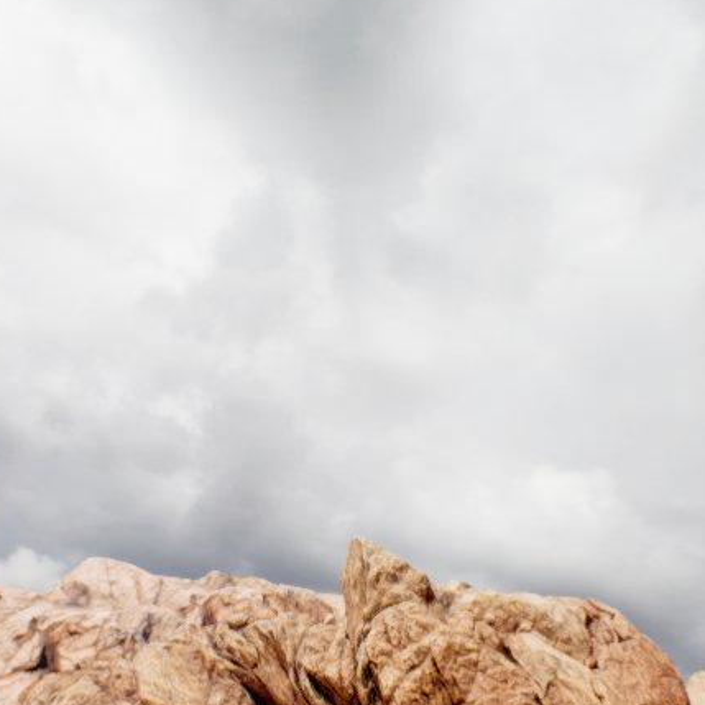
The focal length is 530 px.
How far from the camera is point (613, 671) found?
67.2 meters

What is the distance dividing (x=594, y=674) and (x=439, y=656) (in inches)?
955

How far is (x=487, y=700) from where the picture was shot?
57.1 metres

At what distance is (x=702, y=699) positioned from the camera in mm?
75843

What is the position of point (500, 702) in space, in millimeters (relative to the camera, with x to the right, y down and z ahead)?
(16180, 40373, 57218)

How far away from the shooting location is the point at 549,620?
74.4 meters

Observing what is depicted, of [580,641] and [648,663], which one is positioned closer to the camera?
[648,663]

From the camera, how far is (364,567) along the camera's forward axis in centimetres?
7612

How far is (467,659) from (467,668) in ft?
2.90

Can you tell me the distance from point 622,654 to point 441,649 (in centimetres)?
2738

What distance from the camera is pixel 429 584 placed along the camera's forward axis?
7396 cm

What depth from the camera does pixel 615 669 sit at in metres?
67.3

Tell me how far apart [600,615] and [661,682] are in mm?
12839

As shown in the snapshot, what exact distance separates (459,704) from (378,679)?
923cm

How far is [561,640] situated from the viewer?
7303 centimetres

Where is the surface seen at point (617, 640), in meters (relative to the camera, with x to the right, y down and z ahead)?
(36.55, 42.07, 73.48)

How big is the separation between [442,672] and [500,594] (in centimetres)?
2133

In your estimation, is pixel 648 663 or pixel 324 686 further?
pixel 324 686

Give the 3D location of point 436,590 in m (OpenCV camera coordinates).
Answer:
(12.39, 38.25, 78.59)

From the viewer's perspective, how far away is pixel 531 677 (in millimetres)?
62391
